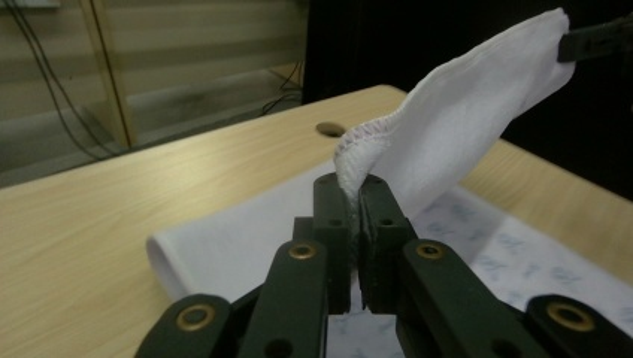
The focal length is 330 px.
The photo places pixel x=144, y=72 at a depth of 52 inches.
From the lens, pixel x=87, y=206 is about 13 inches away.
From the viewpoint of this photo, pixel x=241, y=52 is 65 inches away.
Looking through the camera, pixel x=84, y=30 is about 43 inches away.
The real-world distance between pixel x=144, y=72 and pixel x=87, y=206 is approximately 48 inches.
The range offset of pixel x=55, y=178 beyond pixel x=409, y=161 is 7 inches.
